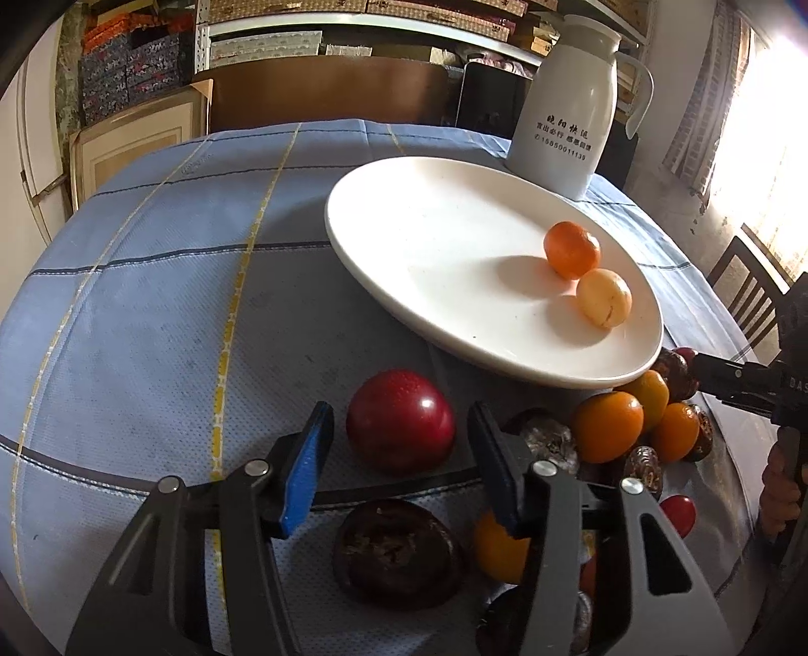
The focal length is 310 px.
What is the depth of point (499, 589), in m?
0.088
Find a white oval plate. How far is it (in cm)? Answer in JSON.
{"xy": [430, 242], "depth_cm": 21.6}
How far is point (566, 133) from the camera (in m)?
0.312
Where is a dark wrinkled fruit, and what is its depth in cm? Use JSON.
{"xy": [399, 553], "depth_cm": 8.3}
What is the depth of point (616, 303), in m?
0.166
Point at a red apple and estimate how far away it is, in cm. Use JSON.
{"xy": [400, 427], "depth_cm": 9.6}
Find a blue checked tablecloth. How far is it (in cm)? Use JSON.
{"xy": [152, 303], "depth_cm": 15.3}
